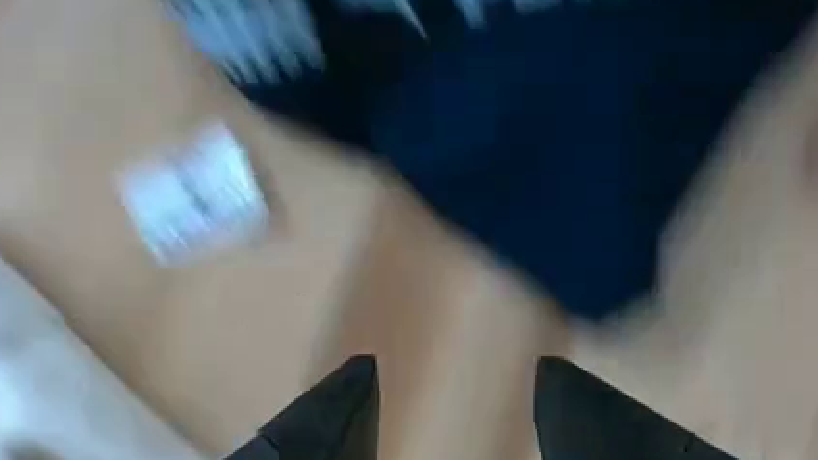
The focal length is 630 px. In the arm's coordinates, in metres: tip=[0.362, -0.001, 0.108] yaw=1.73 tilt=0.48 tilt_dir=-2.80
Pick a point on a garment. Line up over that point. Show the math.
Garment: pixel (559, 122)
Spot straight below the gripper: (466, 374)
Error right in the picture ≈ 0.035 m
Error up in the picture ≈ 0.090 m
Picture right, in the arm's axes = (cos(yaw), sin(yaw)) = (cos(1.73), sin(1.73)) = (-0.159, 0.987)
Picture up, in the arm's axes = (-sin(yaw), cos(yaw)) = (-0.987, -0.159)
Move = error right × picture right + error up × picture up = 0.035 × (-0.159, 0.987) + 0.090 × (-0.987, -0.159) = (-0.094, 0.020) m
Goal = tip + move = (0.362, -0.001) + (-0.094, 0.020) = (0.268, 0.019) m
Length of the move = √((-0.094)² + 0.020²) = 0.096 m
Lined up before moving (within 0.02 m)? 0.096 ≥ 0.02, so no
